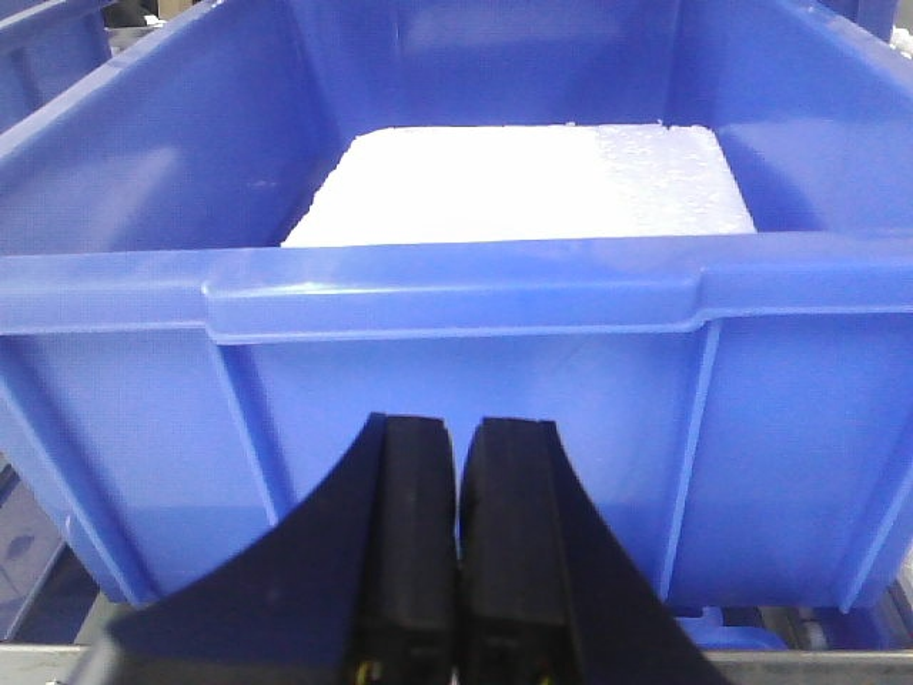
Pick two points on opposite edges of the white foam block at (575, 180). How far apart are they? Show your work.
Actual size: about 25.0 cm
Edges: (318, 188), (733, 176)
Apparent size = sqrt((733 - 318)^2 + (188 - 176)^2) = 415 px
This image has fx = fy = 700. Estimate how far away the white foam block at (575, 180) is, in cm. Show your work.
Distance = focal length * actual size / apparent size = 700 * 25.0 / 415 = 42.2 cm
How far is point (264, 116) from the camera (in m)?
0.492
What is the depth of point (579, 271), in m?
0.174
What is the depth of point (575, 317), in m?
0.149
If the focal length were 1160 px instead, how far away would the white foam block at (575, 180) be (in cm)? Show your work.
Distance = focal length * actual size / apparent size = 1160 * 25.0 / 415 = 69.9 cm
